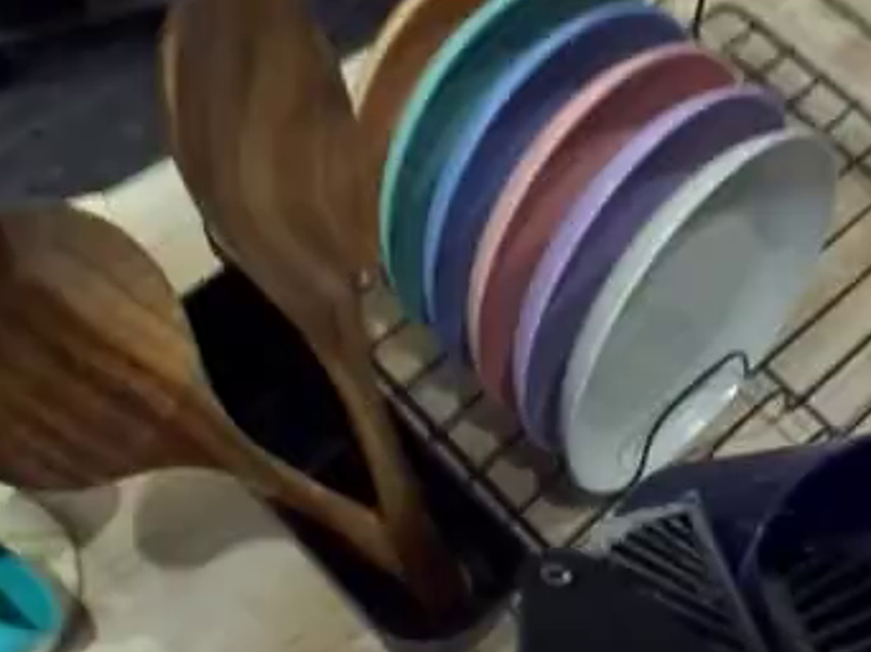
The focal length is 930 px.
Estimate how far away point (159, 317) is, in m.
0.256
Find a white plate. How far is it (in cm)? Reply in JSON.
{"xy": [709, 273], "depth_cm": 40.7}
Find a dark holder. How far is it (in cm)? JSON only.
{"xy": [281, 406], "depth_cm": 42.2}
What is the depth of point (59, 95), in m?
1.569
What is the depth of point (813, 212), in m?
0.420
